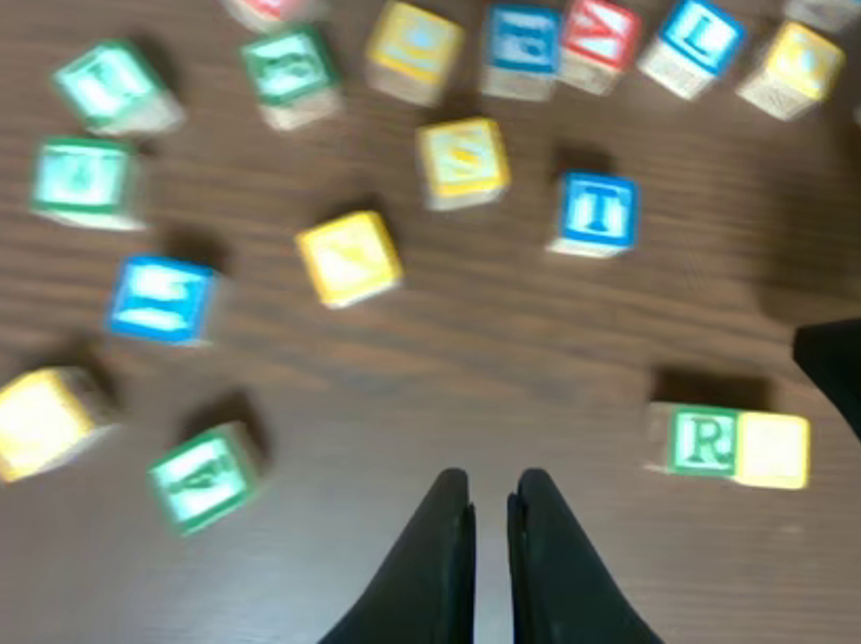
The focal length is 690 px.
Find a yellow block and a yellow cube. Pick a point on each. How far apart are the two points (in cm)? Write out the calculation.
Yellow block: pixel (413, 43), depth ≈ 29.4 cm
Yellow cube: pixel (348, 253), depth ≈ 27.8 cm
Offset in the image plane ≈ 9.4 cm
Depth offset = 29.4 − 27.8 = 1.6 cm
Straight-line distance = √(offset in the image plane² + depth offset²) = √(9.4² + 1.6²) = 9.5 cm
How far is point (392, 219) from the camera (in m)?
0.31
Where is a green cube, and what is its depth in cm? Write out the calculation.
Location: (203, 476)
Edges: (190, 442), (225, 512)
Apparent size = √((225 − 190)² + (512 − 442)²) = 78 px
Actual size ≈ 3.0 cm
Distance from the camera = focal length × actual size / apparent size = 690 × 3.0 / 78 = 26.5 cm
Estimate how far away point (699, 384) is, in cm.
32.1
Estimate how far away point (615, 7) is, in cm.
30.9
